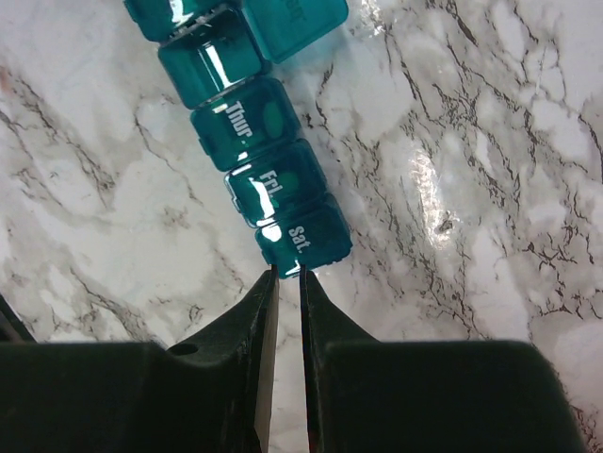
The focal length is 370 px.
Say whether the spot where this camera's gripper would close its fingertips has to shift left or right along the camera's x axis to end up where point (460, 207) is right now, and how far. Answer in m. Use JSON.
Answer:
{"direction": "right", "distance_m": 0.081}

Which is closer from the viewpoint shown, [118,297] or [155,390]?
[155,390]

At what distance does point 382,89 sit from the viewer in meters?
0.162

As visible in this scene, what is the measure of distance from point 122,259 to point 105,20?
124 millimetres

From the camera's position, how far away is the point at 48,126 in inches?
7.44

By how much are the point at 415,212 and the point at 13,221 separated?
228 mm

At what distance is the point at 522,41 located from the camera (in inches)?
5.84

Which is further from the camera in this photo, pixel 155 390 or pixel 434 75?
pixel 434 75

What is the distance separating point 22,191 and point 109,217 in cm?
5.2

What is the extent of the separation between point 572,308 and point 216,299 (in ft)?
0.636

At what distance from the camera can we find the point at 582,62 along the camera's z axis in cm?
14.8

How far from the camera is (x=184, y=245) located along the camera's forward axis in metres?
0.206

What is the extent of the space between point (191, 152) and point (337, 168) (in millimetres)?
73

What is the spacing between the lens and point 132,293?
224 millimetres

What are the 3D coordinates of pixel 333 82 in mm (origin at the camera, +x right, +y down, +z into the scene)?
(13, -65, 164)

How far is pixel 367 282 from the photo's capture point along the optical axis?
200 millimetres

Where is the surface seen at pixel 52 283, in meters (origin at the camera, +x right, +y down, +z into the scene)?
(-0.158, 0.034, 0.229)

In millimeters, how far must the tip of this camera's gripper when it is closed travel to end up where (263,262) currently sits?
57

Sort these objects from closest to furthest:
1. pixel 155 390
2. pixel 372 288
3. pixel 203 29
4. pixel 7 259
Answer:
pixel 155 390
pixel 203 29
pixel 372 288
pixel 7 259

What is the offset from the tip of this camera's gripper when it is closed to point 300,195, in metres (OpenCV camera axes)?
(0.004, -0.034, 0.011)

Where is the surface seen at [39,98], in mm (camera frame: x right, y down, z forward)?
(-133, -65, 184)

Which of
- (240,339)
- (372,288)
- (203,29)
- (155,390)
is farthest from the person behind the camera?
(372,288)

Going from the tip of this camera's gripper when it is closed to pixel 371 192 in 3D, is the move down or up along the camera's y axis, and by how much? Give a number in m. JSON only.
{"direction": "up", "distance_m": 0.037}

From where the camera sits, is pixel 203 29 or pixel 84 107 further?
pixel 84 107

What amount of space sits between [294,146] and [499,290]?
13.1 centimetres

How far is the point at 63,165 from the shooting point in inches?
7.74

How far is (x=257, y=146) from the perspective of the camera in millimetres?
154
